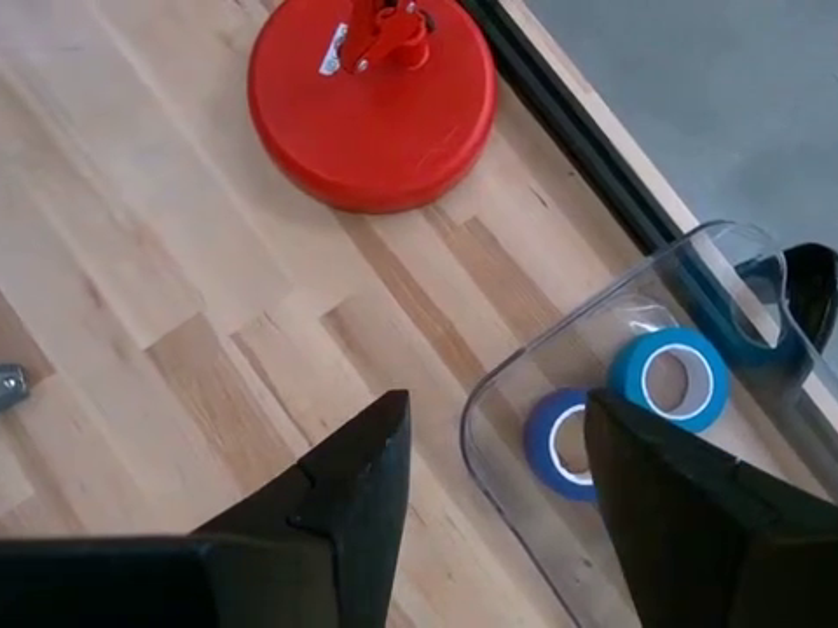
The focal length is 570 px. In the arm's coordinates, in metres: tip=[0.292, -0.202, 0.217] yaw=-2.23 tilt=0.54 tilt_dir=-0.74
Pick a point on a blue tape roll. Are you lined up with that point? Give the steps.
Blue tape roll: pixel (676, 341)
Where the gripper would land: (451, 413)
Gap right in the picture ≈ 0.126 m
Gap up in the picture ≈ 0.041 m
Picture right, in the arm's axes = (cos(yaw), sin(yaw)) = (cos(-2.23), sin(-2.23)) = (-0.612, -0.790)
Picture up, in the arm's axes = (-sin(yaw), cos(yaw)) = (0.790, -0.612)
Move = gap right × picture right + gap up × picture up = 0.126 × (-0.612, -0.790) + 0.041 × (0.790, -0.612) = (-0.045, -0.125) m
Goal = tip + move = (0.292, -0.202) + (-0.045, -0.125) = (0.247, -0.327) m
Length of the move = √((-0.045)² + (-0.125)²) = 0.133 m
Lined up (within 0.02 m)? 0.133 ≥ 0.02, so no
